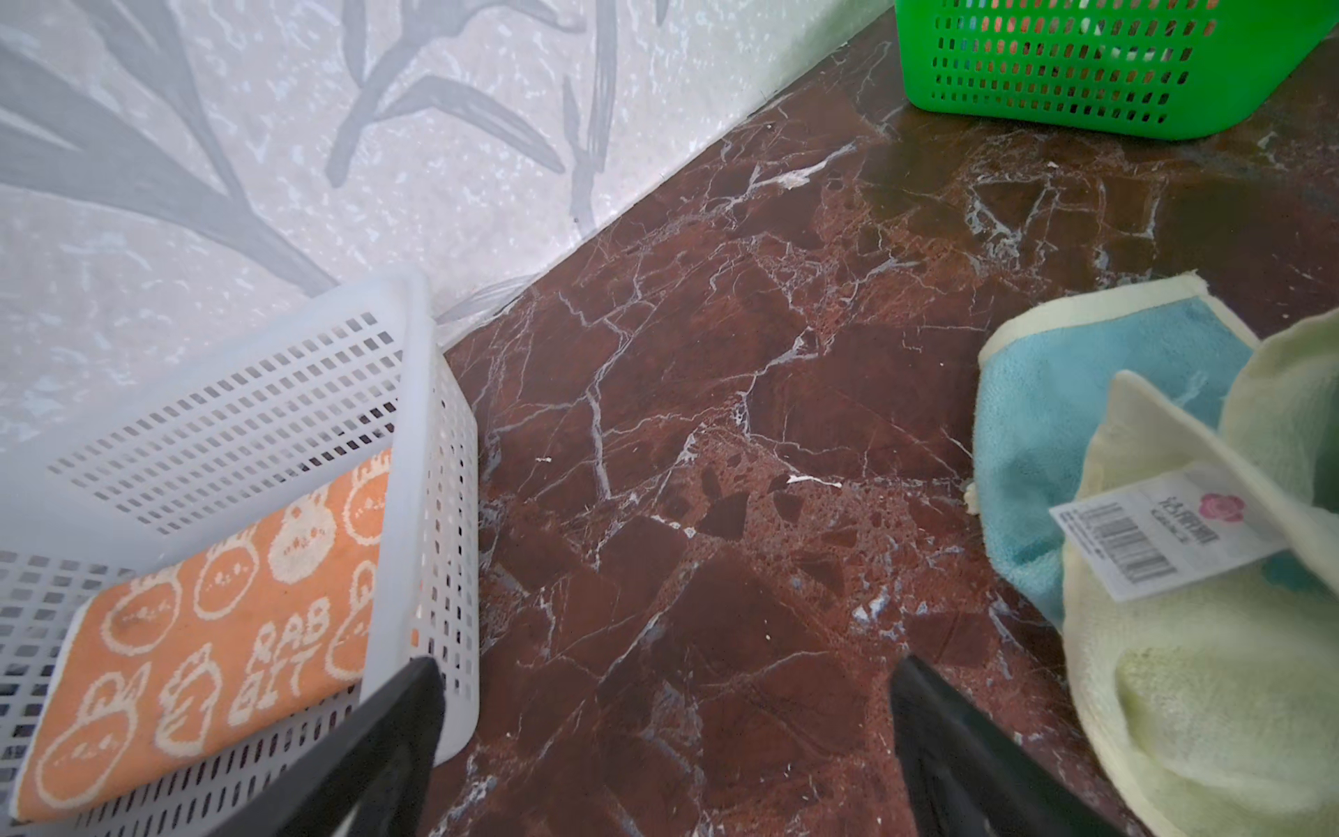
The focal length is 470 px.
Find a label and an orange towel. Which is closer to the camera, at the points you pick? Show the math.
Label: pixel (1178, 527), depth ≈ 14.4 cm
Orange towel: pixel (197, 652), depth ≈ 28.0 cm
Comparison: 14.4 < 28.0
Closer: label
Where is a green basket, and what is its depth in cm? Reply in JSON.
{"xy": [1146, 68], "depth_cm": 25.7}
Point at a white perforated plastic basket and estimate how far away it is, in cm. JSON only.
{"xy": [127, 489], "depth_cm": 32.5}
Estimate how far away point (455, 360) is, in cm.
38.9
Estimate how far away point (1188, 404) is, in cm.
20.9
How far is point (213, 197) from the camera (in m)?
0.30
